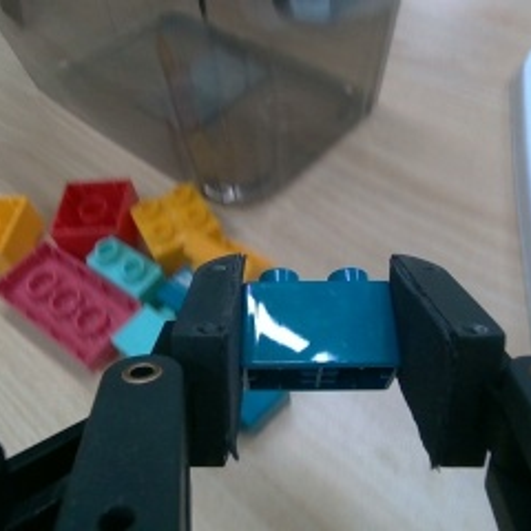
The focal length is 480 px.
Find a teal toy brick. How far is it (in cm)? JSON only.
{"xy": [136, 337], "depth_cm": 18.2}
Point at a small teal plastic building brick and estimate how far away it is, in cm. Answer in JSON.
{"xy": [125, 266], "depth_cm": 19.4}
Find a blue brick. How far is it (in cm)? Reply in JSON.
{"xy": [264, 403], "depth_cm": 16.5}
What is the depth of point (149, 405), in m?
0.062
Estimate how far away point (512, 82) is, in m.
0.282
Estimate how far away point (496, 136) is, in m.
0.256
